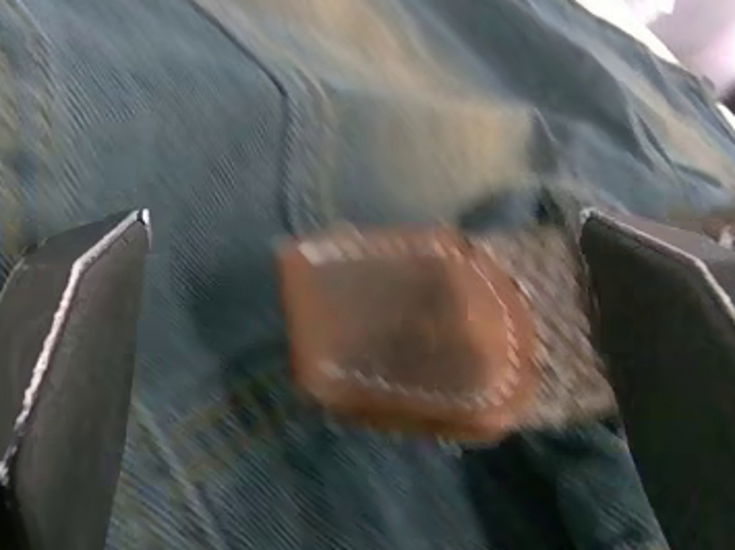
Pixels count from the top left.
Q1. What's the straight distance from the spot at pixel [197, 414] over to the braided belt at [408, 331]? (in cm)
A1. They're about 3.3 centimeters apart.

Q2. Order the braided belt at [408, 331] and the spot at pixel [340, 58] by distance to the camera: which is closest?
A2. The braided belt at [408, 331] sits closer.

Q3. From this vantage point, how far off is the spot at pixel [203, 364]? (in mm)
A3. Depth: 126 millimeters.

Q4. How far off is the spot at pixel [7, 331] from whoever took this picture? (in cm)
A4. Looks like 6.7 centimeters.

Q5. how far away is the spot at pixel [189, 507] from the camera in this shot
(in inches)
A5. Its depth is about 4.3 inches.

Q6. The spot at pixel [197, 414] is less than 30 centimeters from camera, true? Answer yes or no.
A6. yes

